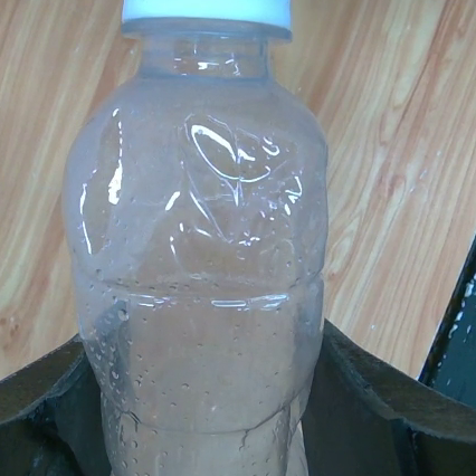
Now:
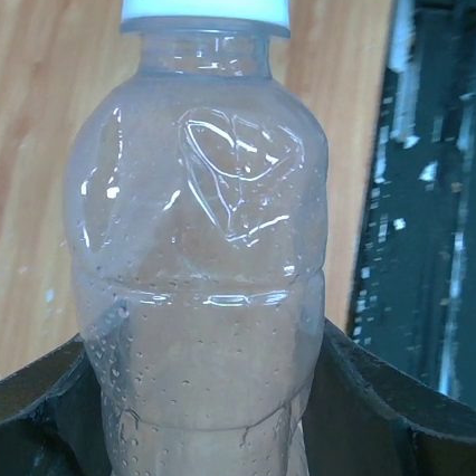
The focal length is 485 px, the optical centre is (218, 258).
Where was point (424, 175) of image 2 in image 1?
out of view
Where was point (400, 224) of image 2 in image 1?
out of view
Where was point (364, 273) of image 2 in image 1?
out of view
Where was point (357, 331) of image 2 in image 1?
[458, 316]
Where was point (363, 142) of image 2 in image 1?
out of view
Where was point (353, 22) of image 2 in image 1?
out of view
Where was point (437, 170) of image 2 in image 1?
out of view
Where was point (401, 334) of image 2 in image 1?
out of view
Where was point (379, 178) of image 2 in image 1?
out of view
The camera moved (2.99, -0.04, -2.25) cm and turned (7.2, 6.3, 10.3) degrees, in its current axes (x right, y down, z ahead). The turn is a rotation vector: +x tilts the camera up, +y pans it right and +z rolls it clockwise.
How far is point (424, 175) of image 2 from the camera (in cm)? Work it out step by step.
Match in image 1: out of view, so can't triangulate
Depth ≈ 34.8 cm
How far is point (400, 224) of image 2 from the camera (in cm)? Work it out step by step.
Match in image 1: out of view, so can't triangulate
Depth ≈ 34.4 cm
